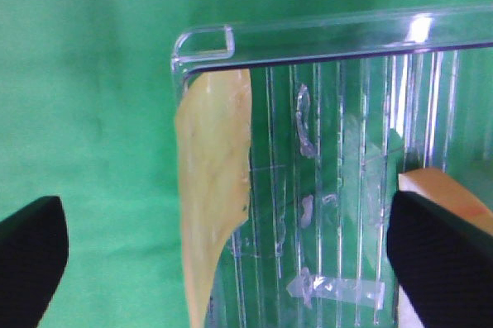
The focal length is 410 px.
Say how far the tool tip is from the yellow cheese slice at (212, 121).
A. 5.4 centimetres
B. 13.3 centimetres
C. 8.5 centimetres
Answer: A
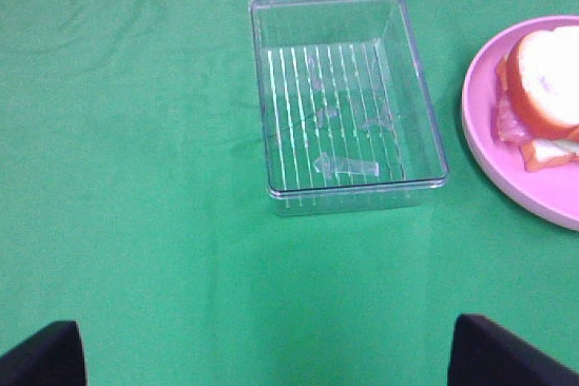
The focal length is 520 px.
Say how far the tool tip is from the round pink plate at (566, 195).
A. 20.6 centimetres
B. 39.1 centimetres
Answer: B
